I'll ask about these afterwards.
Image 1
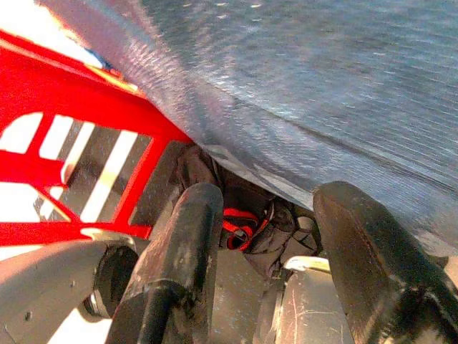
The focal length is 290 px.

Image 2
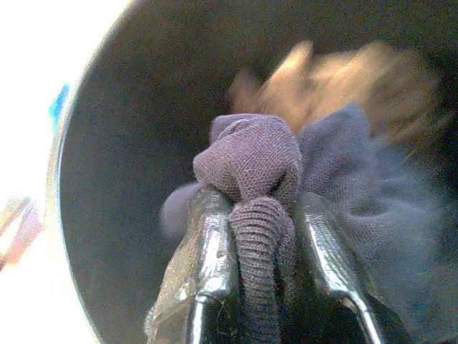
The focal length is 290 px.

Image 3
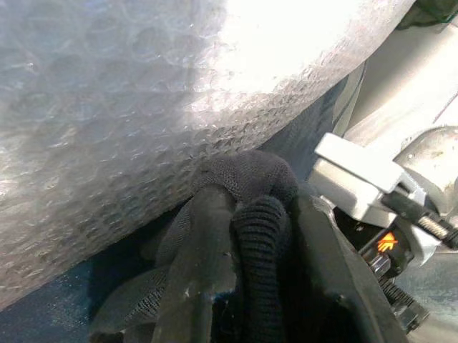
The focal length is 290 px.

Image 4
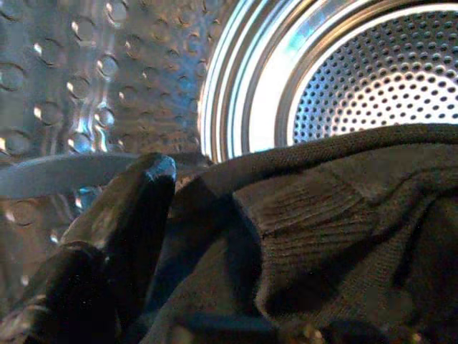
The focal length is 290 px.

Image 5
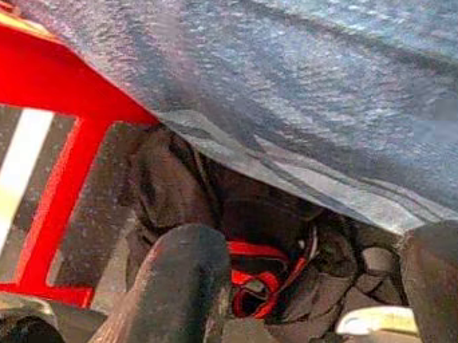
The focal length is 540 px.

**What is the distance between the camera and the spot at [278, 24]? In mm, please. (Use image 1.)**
94

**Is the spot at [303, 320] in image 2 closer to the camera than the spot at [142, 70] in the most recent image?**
Yes

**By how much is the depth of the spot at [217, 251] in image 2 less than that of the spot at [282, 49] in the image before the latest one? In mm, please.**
411

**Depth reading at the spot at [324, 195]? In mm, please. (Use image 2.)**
104

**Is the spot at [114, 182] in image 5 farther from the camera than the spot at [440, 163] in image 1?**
Yes

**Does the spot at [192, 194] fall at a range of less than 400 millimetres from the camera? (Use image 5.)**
No

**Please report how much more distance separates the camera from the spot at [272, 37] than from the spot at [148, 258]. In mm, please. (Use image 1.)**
35

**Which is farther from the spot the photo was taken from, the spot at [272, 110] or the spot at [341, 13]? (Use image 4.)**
spot at [272, 110]

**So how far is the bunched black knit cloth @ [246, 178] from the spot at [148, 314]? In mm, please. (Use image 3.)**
49

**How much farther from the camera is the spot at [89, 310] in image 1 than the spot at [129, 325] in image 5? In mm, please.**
269

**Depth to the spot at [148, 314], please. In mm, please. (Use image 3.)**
86

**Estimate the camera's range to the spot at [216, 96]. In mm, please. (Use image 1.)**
180

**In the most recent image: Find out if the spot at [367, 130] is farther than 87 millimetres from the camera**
Yes

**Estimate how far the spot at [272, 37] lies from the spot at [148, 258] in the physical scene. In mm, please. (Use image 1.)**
82

